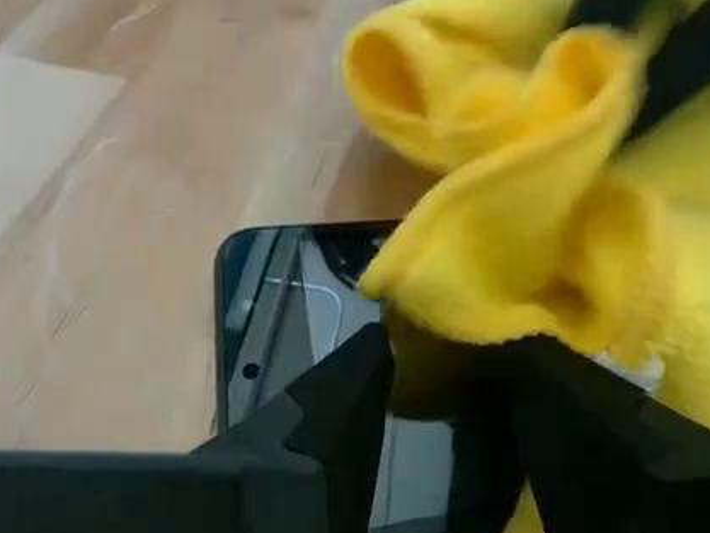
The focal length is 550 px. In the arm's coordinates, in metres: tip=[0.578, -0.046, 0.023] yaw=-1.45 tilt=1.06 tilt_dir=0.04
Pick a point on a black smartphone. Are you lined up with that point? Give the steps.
Black smartphone: pixel (295, 329)
Going straight down, the gripper lands at: (449, 354)
Error right in the picture ≈ -0.031 m
Error up in the picture ≈ 0.010 m
Picture right, in the arm's axes = (cos(yaw), sin(yaw)) = (cos(-1.45), sin(-1.45)) = (0.121, -0.993)
Picture up, in the arm's axes = (-sin(yaw), cos(yaw)) = (0.993, 0.121)
Move = error right * picture right + error up * picture up = -0.031 * (0.121, -0.993) + 0.010 * (0.993, 0.121) = (0.006, 0.032) m
New position = tip + move = (0.578, -0.046) + (0.006, 0.032) = (0.584, -0.014) m
Length of the move = sqrt(0.006^2 + 0.032^2) = 0.033 m
Lined up (within 0.02 m)? 0.033 >= 0.02, so no
